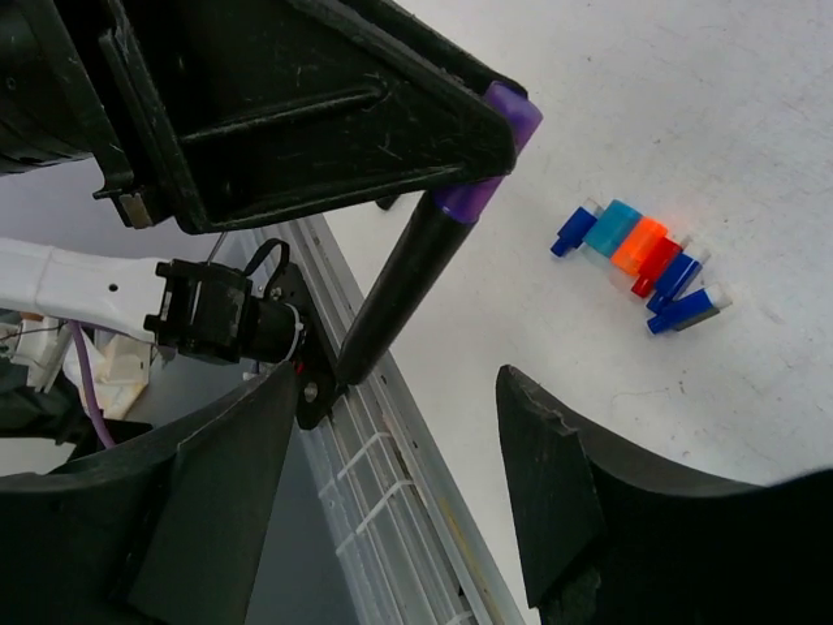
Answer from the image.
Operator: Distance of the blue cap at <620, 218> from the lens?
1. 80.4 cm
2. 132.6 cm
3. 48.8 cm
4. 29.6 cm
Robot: 4.
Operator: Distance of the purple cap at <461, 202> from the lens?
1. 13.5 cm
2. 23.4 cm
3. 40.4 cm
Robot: 1.
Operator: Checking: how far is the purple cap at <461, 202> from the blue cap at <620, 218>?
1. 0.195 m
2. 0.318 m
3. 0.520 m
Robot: 1.
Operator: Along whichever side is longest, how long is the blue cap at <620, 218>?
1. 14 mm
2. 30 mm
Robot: 2.
